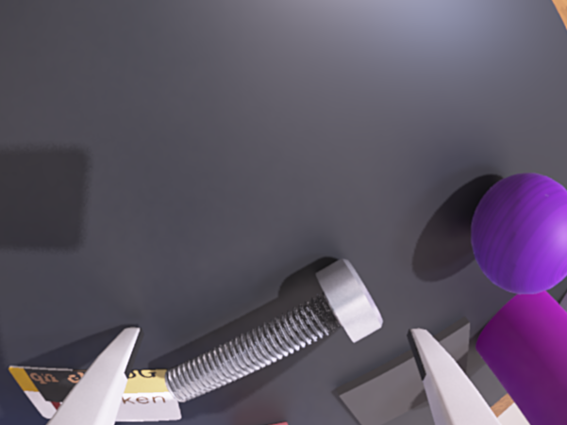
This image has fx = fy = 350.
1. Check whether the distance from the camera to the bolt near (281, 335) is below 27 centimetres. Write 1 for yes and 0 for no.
1
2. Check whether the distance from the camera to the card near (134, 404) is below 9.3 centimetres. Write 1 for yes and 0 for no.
0
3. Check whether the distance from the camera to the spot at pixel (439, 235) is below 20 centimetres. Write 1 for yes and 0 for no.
1
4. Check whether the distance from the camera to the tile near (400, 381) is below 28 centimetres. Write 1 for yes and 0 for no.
1
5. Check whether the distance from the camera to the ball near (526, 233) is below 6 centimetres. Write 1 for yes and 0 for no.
0
